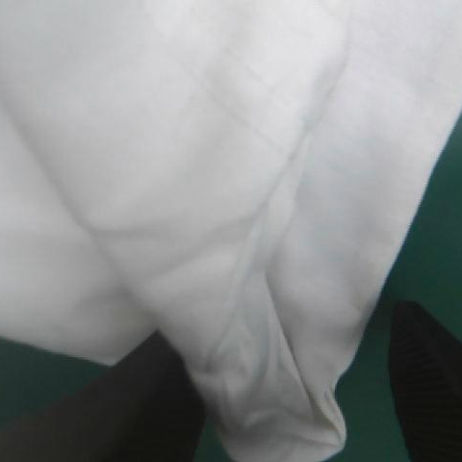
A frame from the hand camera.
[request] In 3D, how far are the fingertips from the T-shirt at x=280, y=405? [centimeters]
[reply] About 2.1 centimeters from the T-shirt at x=280, y=405.
